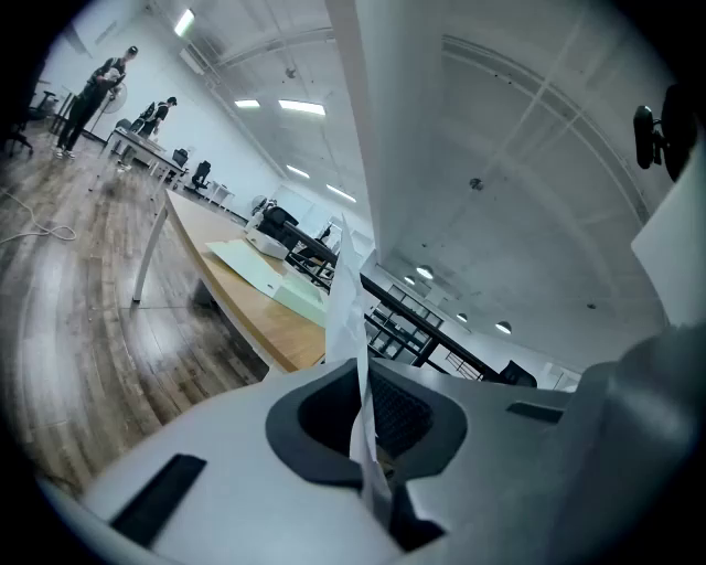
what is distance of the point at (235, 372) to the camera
101.2 centimeters
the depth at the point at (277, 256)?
111.9 centimeters
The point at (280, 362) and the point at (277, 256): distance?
92.7 centimeters
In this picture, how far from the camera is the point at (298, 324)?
52.9 centimeters
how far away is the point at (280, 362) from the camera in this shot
35.2 centimeters
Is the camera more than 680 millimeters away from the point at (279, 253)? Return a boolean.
true
